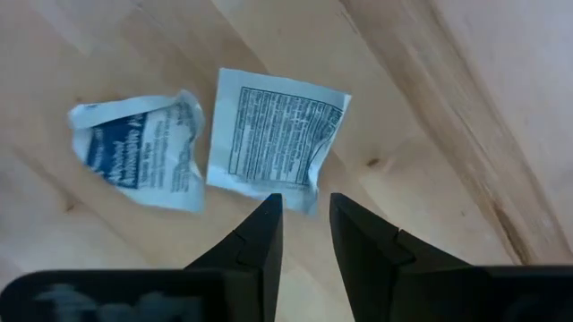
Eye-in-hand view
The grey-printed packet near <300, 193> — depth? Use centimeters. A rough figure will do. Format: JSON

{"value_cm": 12}

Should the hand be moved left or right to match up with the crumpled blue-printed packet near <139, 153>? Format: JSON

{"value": "left"}

